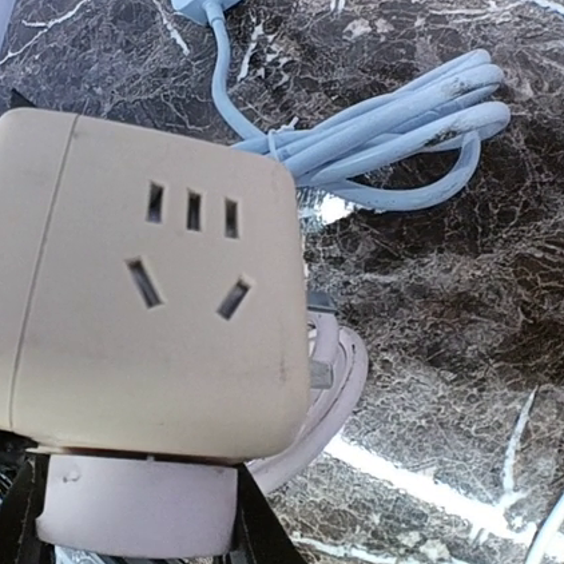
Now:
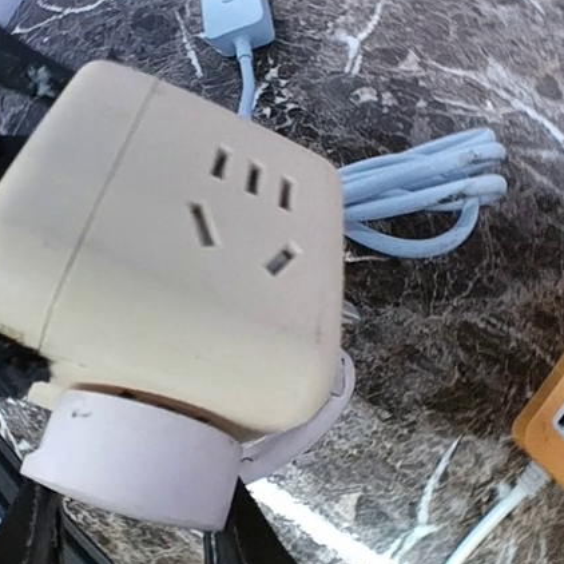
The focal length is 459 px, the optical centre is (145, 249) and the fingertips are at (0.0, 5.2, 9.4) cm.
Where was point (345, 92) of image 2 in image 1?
[336, 31]
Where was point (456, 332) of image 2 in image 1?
[512, 268]
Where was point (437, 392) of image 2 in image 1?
[503, 340]
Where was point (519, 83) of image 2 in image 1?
out of view
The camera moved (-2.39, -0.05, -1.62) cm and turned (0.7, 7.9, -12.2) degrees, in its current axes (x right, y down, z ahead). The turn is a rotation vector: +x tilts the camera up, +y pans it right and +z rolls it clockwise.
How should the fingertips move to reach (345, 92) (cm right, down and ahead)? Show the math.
Match in image 1: (336, 31)
Lens distortion: too large to triangulate
Depth: about 24.4 cm
Right of the camera: about 11.9 cm
Down from the camera: about -9.3 cm
Offset = (right, down, depth) - fingertips = (11.9, -9.3, 24.4) - (0.0, 5.2, 9.4) = (11.9, -14.5, 15.0) cm
Between the fingers? no
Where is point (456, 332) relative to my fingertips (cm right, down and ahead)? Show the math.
Match in image 1: (512, 268)
Lens distortion: too large to triangulate
Depth: about 17.9 cm
Right of the camera: about 14.6 cm
Down from the camera: about 3.9 cm
Offset = (right, down, depth) - fingertips = (14.6, 3.9, 17.9) - (0.0, 5.2, 9.4) = (14.6, -1.3, 8.5) cm
Between the fingers? no
